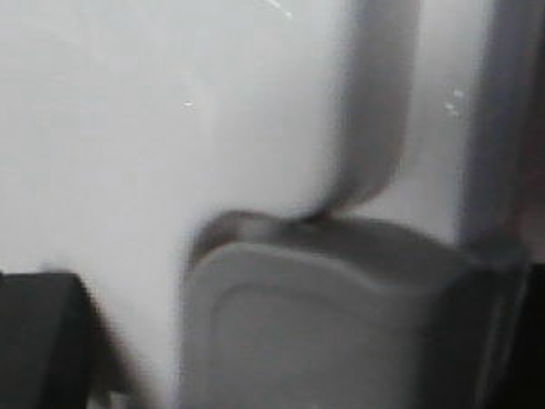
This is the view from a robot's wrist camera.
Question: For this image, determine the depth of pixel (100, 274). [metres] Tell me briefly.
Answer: Approximately 0.110 m.

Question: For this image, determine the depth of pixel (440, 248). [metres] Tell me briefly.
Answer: Approximately 0.081 m.

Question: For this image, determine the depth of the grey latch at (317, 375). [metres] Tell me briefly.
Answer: Approximately 0.085 m.

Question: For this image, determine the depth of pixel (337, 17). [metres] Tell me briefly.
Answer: Approximately 0.071 m.

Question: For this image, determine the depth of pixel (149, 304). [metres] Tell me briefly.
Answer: Approximately 0.105 m.

